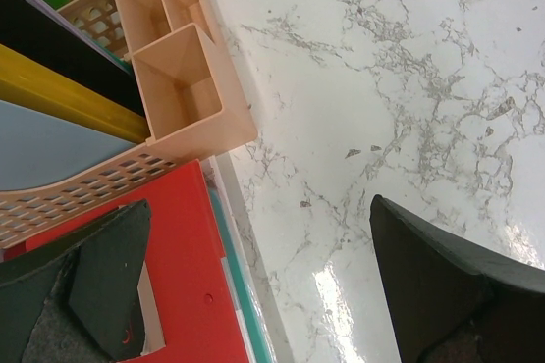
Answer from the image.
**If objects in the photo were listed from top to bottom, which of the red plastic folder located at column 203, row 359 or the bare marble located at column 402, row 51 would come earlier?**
the bare marble

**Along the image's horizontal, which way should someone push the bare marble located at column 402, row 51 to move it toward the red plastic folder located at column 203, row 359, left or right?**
left

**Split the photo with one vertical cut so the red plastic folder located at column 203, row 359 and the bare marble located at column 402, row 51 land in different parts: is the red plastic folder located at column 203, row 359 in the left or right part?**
left

